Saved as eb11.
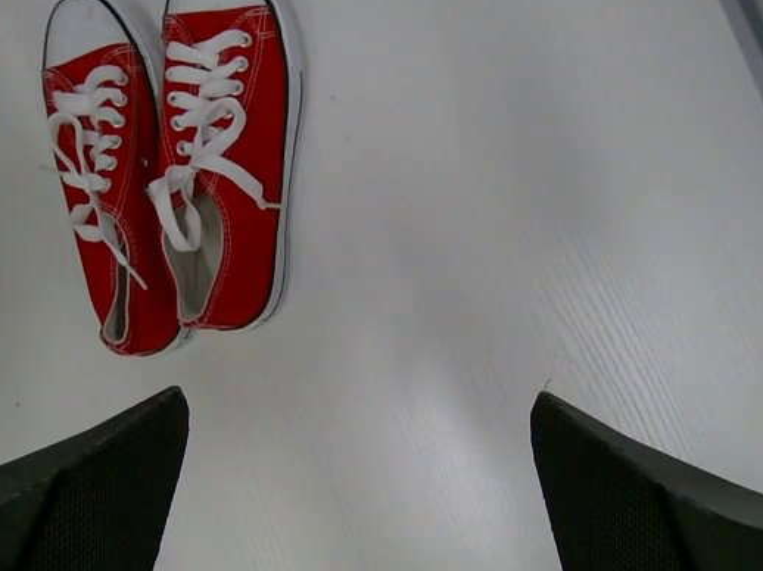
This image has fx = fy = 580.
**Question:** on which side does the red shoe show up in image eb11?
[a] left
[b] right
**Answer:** a

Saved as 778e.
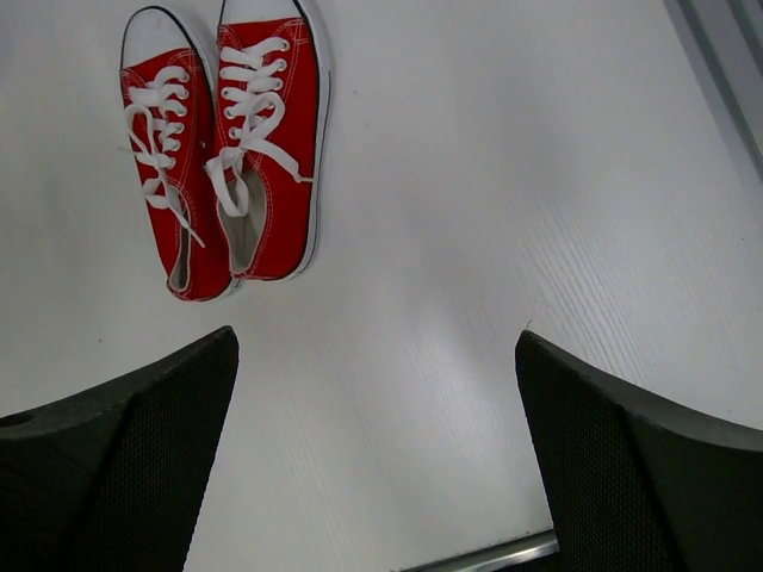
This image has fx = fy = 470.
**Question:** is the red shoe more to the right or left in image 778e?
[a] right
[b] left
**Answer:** b

